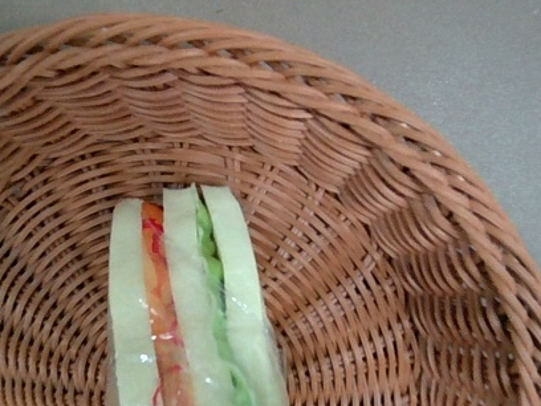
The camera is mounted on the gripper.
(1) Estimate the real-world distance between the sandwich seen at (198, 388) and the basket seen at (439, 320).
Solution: Around 4.1 in
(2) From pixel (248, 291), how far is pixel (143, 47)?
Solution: Around 3.4 in
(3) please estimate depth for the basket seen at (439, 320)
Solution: Around 7.9 in
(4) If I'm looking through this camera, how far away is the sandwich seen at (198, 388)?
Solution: Around 5.7 in
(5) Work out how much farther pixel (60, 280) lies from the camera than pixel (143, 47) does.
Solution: Around 1.8 in
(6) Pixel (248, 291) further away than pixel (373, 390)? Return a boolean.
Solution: False
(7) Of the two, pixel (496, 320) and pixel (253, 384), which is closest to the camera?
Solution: Pixel (253, 384)
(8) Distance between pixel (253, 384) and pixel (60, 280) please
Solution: Around 4.2 in
